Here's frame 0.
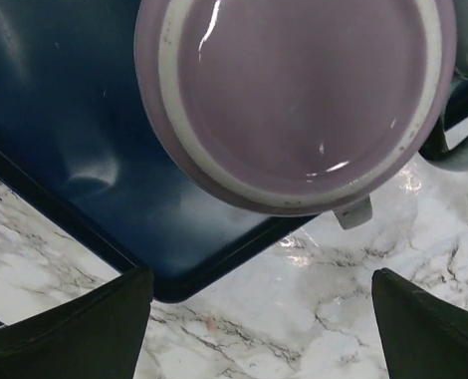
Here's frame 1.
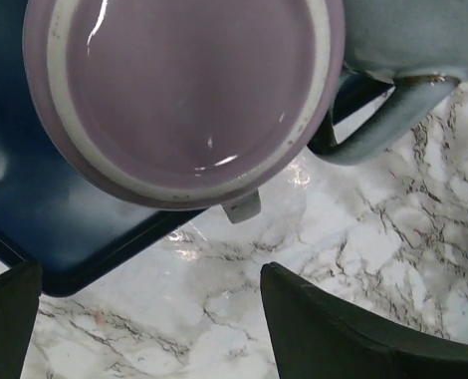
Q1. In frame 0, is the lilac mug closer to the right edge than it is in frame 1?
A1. yes

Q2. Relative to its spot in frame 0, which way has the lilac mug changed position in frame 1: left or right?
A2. left

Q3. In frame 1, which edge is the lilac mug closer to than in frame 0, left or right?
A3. left

